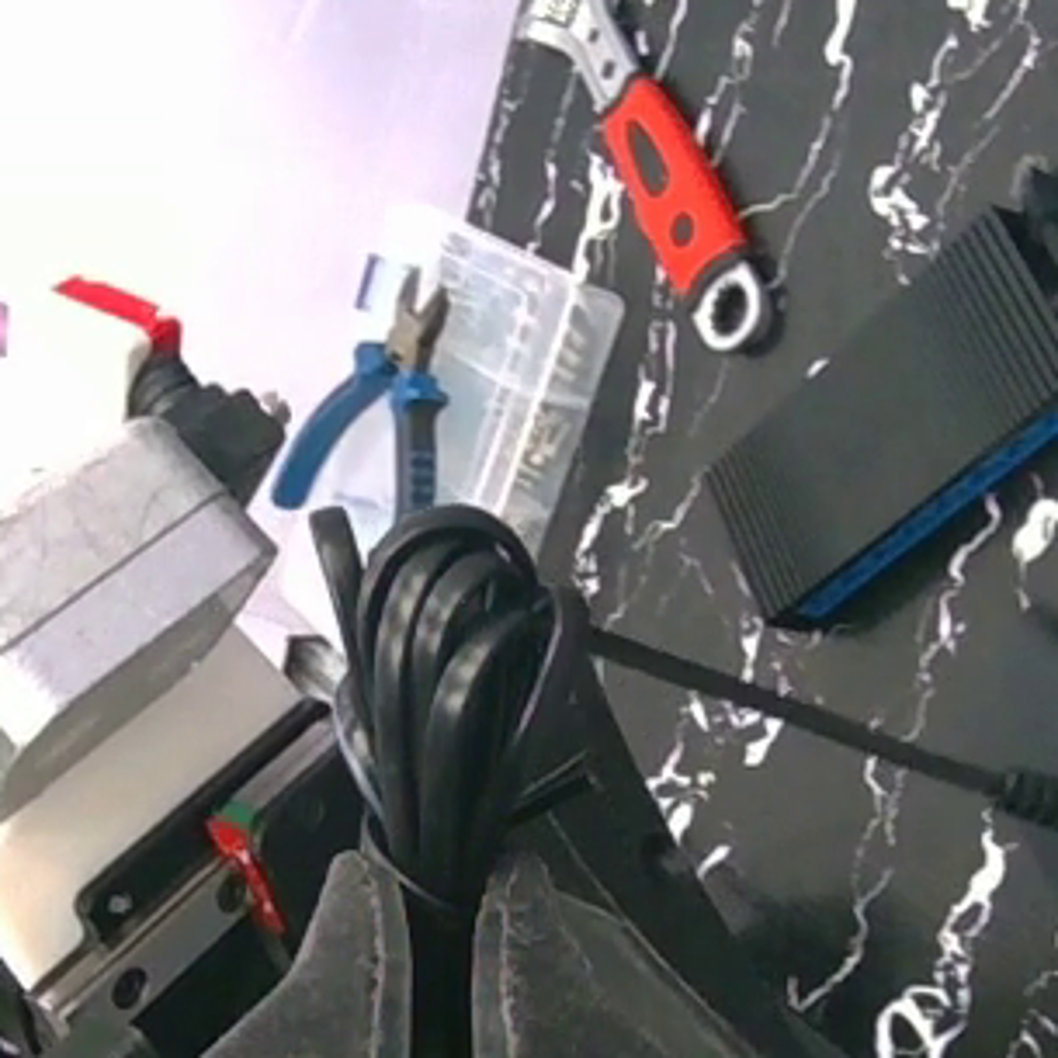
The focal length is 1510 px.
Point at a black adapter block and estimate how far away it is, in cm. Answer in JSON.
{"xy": [973, 372], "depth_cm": 45.7}
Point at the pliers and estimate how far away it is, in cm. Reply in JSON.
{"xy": [390, 379], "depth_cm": 66.1}
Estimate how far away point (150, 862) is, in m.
0.219
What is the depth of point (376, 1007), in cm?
10.1
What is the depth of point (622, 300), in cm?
62.6
